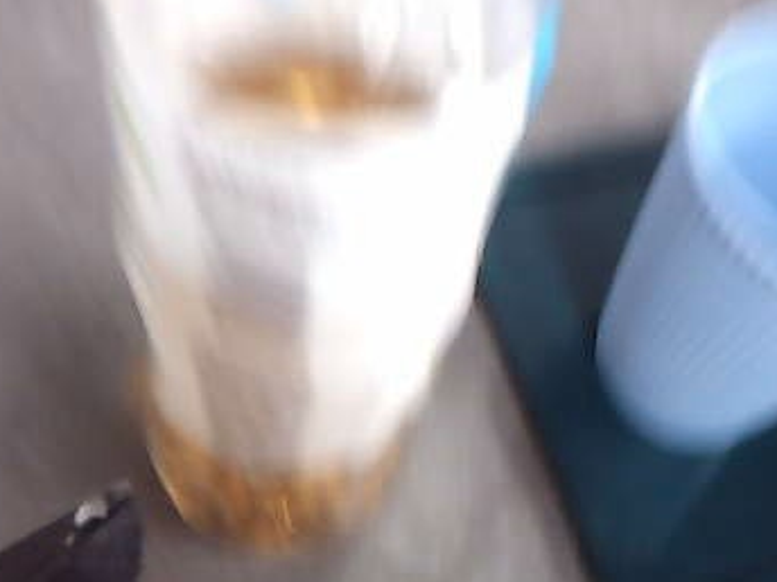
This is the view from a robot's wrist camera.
Q: In the wrist image, what vertical offset does the blurred bottle at (x=319, y=179) have from the end effector's pointing axis? Measure in m.
A: up 0.036 m
Q: Side of the blurred bottle at (x=319, y=179) with respect to the end effector: left or right?
A: left
Q: Along the gripper's forward direction, how far do the fingertips have left to the blurred bottle at (x=319, y=179)? Measure in m.
A: ~0.021 m
